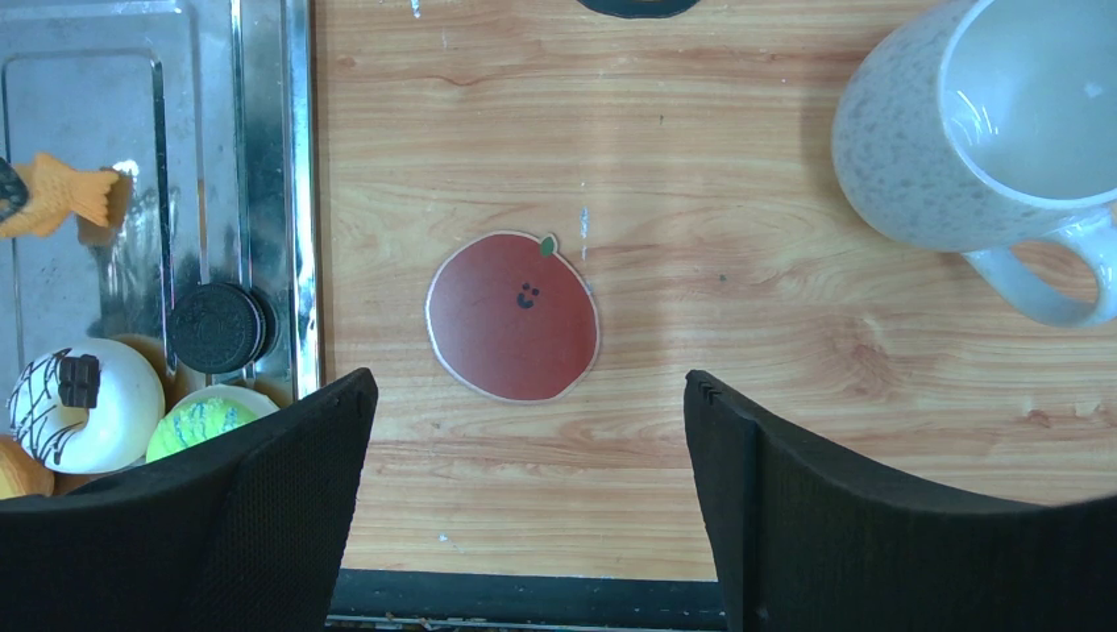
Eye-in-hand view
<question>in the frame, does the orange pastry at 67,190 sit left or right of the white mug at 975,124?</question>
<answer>left</answer>
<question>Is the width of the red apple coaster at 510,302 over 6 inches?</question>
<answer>No</answer>
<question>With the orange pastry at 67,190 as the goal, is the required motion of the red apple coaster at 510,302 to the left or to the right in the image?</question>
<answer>left</answer>
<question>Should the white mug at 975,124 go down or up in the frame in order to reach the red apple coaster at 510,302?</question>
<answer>down</answer>
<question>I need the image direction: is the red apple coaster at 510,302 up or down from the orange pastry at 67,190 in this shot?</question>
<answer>down</answer>
